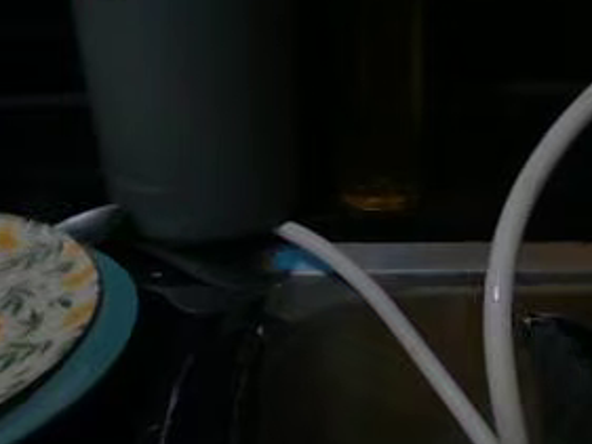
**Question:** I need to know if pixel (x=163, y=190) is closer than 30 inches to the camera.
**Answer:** Yes.

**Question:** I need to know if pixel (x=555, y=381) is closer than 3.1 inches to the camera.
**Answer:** No.

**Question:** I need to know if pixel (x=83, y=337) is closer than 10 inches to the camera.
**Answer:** No.

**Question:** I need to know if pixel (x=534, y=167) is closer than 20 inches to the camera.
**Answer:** Yes.

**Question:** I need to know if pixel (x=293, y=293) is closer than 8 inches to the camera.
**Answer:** No.

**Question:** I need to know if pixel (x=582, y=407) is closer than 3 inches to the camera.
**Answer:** No.

